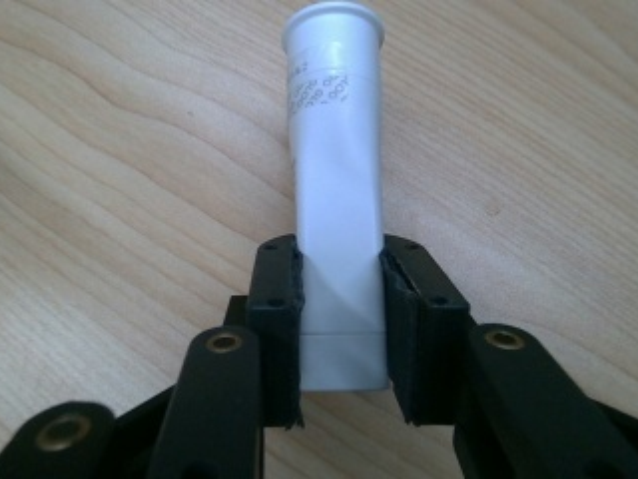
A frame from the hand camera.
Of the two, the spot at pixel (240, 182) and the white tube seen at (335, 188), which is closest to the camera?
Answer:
Closer: the white tube seen at (335, 188)
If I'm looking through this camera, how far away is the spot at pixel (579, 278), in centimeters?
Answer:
It's about 13.4 centimeters away.
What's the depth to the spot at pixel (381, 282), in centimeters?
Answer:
Roughly 8.1 centimeters.
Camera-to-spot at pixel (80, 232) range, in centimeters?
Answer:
Its depth is about 12.4 centimeters.
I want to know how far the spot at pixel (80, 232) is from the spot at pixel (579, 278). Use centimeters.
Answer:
Approximately 15.0 centimeters.
